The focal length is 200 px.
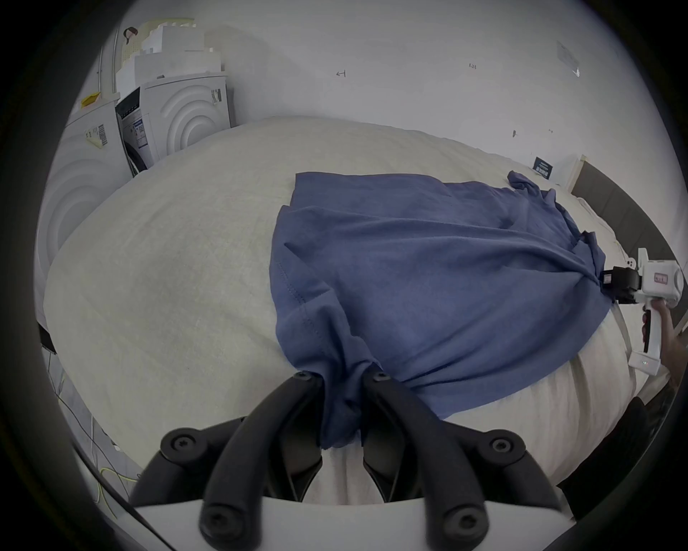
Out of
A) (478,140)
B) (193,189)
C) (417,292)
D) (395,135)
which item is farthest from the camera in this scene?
(478,140)

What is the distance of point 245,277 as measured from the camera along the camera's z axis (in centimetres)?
13.8

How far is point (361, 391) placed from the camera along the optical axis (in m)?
0.10

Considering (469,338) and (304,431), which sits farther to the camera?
(469,338)

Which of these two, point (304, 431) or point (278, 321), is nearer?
point (304, 431)

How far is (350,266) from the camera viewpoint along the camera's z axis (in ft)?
0.56

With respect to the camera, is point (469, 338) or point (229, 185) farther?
point (229, 185)

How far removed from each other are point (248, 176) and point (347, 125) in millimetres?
537

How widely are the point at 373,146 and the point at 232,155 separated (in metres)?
0.30

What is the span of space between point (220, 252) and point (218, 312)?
6.1 centimetres

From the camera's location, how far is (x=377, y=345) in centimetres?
13.2

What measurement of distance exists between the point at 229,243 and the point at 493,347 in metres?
0.24

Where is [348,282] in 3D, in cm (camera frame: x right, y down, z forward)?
(0.3, 0.5, 16.1)

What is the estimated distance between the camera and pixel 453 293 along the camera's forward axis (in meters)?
0.16

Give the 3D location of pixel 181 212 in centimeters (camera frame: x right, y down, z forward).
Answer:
(-20.3, -8.0, 19.3)

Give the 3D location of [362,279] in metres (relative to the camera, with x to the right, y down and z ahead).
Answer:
(0.015, 0.003, 0.164)

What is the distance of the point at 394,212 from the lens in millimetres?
234

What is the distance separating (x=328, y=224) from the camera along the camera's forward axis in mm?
203

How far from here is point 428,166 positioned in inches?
12.74

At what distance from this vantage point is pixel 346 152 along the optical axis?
0.33m

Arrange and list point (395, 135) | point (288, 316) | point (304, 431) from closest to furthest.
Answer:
1. point (304, 431)
2. point (288, 316)
3. point (395, 135)

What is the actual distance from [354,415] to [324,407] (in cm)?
1.8

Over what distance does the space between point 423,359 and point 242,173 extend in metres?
0.33
